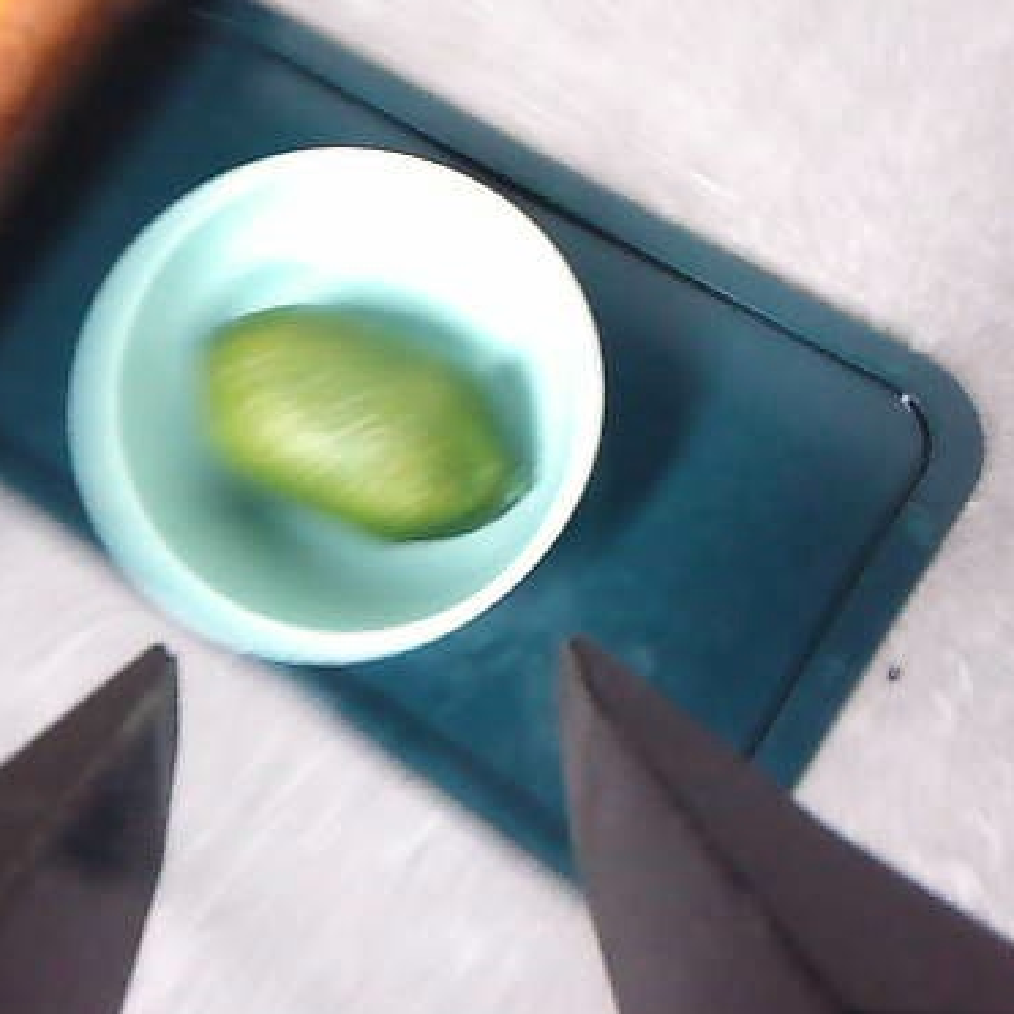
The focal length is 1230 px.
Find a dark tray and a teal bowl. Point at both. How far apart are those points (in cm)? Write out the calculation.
Dark tray: at (775, 530), depth ≈ 31.3 cm
Teal bowl: at (287, 587), depth ≈ 29.9 cm
Difference in the image plane ≈ 12.4 cm
Depth difference = 31.3 - 29.9 = 1.4 cm
Distance = √(difference in the image plane² + depth difference²) = √(12.4² + 1.4²) = 12.5 cm
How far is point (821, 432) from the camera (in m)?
0.315
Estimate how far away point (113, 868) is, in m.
0.099
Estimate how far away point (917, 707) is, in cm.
30.2
